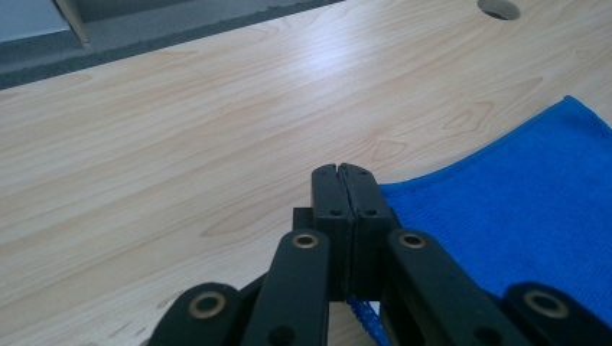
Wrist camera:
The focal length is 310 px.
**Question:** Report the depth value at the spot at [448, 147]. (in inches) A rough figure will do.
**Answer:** ~9 in

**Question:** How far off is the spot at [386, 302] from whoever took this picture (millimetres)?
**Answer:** ~77 mm

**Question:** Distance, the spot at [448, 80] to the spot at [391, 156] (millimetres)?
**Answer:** ~110 mm

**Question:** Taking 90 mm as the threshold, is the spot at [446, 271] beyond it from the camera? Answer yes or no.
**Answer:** no

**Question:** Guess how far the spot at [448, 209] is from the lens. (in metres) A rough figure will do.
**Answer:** ~0.20 m

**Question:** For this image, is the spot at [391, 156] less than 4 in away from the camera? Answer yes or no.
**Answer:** no

